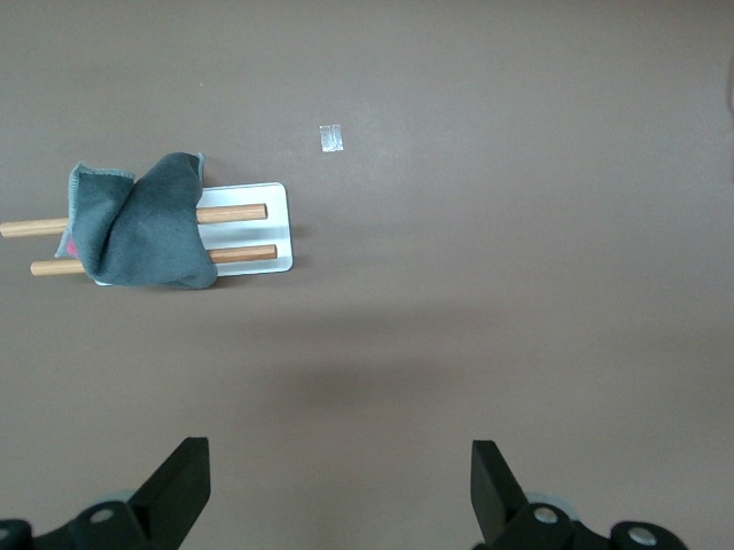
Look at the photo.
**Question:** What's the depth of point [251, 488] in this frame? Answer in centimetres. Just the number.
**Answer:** 57.9

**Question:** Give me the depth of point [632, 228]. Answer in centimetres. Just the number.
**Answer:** 55.3

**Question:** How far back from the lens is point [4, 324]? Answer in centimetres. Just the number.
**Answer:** 53.8

